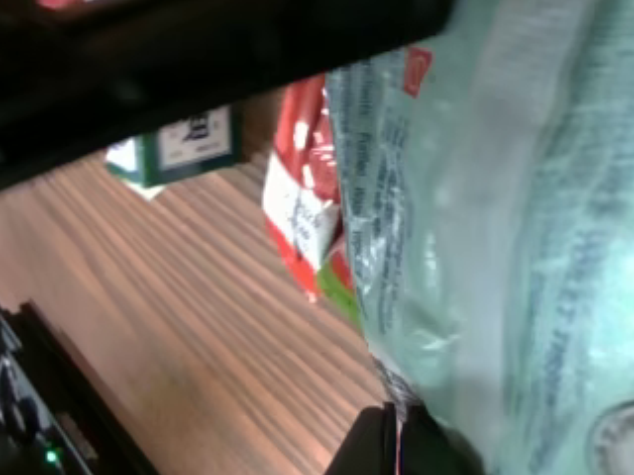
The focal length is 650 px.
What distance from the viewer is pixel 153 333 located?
31.0cm

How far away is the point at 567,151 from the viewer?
0.068 meters

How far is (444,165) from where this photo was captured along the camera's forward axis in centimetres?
8.2

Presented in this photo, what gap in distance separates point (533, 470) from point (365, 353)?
105 millimetres

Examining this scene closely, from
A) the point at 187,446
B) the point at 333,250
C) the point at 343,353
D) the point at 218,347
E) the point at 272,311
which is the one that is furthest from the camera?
the point at 187,446

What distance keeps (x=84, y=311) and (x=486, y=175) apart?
35.0 centimetres

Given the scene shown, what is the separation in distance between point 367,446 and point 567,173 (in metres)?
0.040

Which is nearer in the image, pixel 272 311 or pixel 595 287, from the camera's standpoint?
pixel 595 287

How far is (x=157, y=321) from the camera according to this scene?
301mm

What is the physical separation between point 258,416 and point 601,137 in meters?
0.204

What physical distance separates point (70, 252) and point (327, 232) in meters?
0.254

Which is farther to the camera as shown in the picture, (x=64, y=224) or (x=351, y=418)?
(x=64, y=224)

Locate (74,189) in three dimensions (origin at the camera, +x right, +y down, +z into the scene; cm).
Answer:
(-12.0, -2.5, 34.0)

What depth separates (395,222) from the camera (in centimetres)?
9.1

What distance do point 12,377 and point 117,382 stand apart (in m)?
0.116

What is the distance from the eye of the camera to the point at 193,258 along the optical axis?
253mm

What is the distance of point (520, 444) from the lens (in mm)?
79

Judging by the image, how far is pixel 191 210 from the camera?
24.2 centimetres

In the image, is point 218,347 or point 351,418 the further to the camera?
point 218,347

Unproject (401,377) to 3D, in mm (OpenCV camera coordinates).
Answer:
(13, 21, 96)

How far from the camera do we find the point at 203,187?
9.00 inches

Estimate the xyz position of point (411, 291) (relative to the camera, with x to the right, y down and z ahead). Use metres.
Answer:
(0.014, 0.008, 0.091)

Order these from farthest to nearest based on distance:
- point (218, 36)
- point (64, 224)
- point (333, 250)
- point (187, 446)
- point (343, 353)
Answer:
point (64, 224) → point (187, 446) → point (343, 353) → point (333, 250) → point (218, 36)
